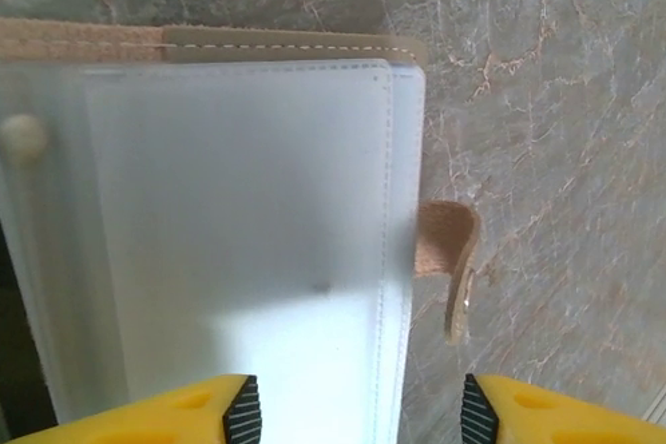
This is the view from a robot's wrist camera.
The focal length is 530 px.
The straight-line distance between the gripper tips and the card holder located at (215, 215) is 0.041 m.
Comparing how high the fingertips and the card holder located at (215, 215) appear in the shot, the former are lower.
